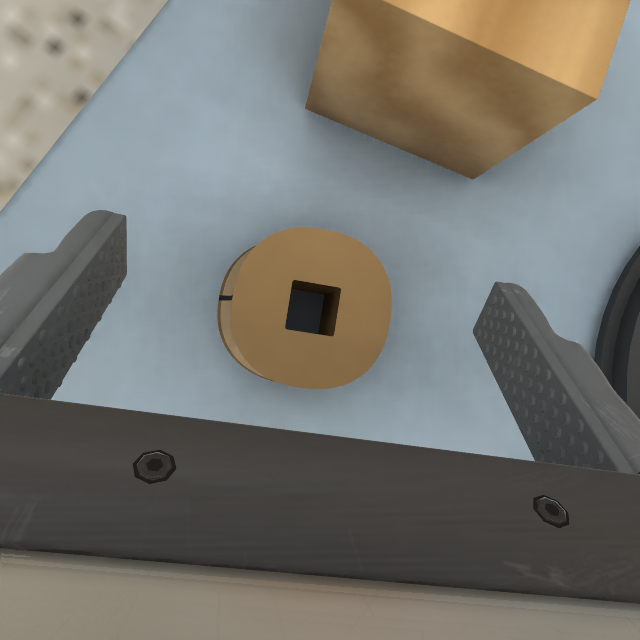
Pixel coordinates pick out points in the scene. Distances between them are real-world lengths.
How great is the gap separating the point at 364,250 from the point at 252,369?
2.31 inches

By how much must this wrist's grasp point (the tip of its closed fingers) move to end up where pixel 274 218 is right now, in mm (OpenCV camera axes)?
(-15, -24, 30)

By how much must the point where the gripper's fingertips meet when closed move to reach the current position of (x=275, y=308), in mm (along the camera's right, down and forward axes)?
(-11, 10, -5)

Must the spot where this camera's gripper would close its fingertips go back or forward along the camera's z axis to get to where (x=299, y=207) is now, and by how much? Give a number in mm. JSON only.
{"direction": "forward", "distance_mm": 31}

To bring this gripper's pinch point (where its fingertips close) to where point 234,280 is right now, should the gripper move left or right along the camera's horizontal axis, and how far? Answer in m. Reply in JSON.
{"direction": "left", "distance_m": 0.027}

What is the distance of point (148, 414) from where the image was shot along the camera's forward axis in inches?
2.53

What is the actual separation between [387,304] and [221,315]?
6.1 cm

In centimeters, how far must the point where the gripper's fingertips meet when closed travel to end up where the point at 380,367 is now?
5.3

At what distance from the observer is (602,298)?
20.0 centimetres

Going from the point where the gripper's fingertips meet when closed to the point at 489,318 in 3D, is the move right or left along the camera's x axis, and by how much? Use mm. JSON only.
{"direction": "right", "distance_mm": 54}

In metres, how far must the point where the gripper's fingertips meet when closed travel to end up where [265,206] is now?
0.045

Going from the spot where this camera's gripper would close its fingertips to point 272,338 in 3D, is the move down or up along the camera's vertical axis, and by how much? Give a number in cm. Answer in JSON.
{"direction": "down", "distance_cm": 1.8}

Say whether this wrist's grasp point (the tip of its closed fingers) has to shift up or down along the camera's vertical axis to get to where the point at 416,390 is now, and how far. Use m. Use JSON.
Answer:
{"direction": "down", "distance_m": 0.040}

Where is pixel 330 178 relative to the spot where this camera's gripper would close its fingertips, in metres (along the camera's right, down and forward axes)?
(0.006, -0.040, 0.033)

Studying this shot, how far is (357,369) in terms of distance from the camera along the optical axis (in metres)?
0.150

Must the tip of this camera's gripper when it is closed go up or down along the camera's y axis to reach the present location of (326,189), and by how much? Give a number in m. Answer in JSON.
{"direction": "up", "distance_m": 0.036}

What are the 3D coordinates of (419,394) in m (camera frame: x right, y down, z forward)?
(0.038, 0.028, 0.189)

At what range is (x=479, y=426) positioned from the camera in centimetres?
19.3

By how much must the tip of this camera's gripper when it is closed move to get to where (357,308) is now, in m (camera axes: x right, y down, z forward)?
(0.013, 0.009, -0.002)

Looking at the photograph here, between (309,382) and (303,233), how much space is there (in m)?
0.045
